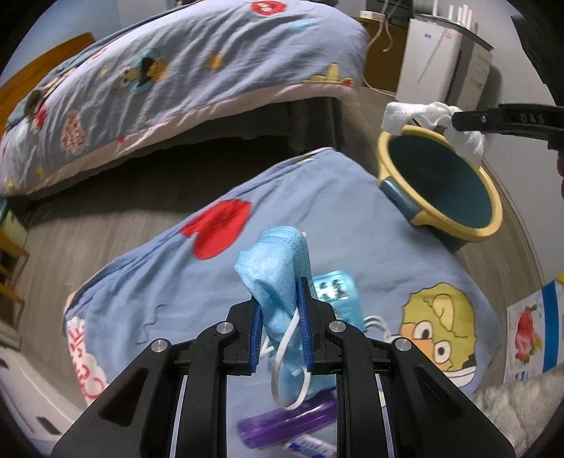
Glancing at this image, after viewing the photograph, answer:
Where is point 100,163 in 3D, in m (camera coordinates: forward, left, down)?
(0.475, 0.566, -0.216)

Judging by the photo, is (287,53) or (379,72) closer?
(287,53)

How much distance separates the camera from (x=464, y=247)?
0.48m

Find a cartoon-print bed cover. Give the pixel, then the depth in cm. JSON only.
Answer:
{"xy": [335, 226], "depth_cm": 25.4}

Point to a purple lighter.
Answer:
(285,423)

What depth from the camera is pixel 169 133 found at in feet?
1.35

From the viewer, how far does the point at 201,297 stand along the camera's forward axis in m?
0.21

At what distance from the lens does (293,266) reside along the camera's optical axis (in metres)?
0.11

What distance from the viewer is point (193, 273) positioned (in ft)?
0.74

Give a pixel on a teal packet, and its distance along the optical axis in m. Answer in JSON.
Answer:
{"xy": [338, 292], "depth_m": 0.205}

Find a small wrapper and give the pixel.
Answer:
[310, 446]

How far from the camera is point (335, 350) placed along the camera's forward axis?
0.217ft

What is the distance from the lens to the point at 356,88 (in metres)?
0.29

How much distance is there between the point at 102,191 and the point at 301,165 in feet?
2.75

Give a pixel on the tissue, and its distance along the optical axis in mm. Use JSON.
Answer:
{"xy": [416, 115], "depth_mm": 146}

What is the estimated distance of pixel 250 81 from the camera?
1.029 ft

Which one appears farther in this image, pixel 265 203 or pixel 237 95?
pixel 237 95

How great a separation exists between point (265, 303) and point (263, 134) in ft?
1.59

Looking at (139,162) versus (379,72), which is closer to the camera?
(139,162)

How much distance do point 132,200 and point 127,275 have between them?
0.54 m

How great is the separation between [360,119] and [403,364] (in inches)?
39.85

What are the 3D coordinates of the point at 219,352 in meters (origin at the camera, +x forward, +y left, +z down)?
(0.062, 0.021, 0.040)

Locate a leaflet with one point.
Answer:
(532,328)
